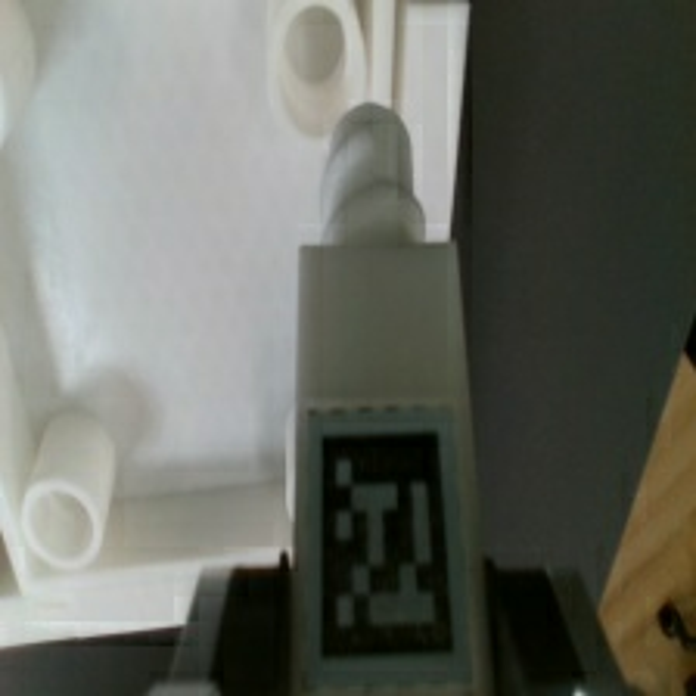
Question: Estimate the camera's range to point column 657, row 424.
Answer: 29 cm.

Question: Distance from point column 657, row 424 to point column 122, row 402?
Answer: 29 cm.

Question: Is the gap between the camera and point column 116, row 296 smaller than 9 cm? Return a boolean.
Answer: False

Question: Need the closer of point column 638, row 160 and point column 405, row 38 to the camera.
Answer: Point column 405, row 38.

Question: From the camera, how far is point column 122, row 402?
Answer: 23 cm.

